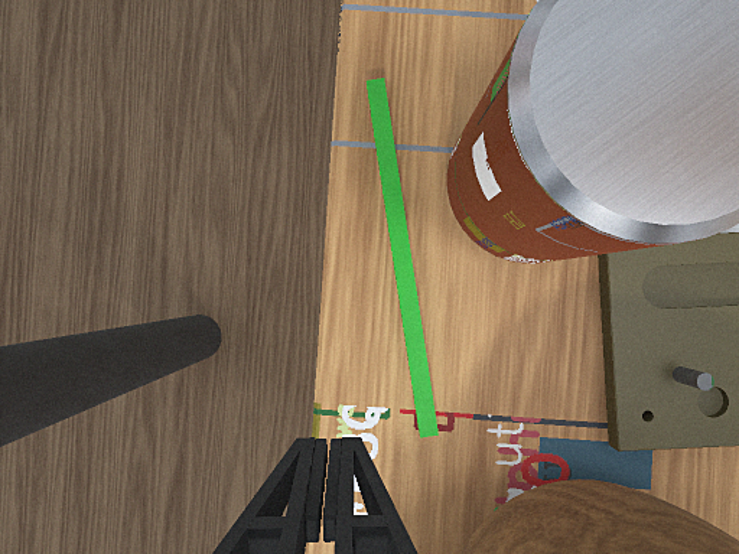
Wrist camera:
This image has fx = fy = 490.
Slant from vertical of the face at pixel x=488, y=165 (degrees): 0
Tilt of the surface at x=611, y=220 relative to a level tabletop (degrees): 44
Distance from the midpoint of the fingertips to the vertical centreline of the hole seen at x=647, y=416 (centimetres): 13
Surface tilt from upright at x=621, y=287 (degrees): 90
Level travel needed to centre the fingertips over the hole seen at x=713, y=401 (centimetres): 16
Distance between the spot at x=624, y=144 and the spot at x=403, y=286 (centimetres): 12
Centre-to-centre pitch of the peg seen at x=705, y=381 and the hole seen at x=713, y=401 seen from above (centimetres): 2
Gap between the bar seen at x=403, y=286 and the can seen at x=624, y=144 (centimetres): 2
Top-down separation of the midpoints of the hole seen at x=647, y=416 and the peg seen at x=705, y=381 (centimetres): 2
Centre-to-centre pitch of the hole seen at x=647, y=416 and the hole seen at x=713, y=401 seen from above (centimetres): 3
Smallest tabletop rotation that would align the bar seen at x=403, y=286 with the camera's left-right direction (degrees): 81
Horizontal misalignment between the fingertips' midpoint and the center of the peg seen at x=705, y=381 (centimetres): 14
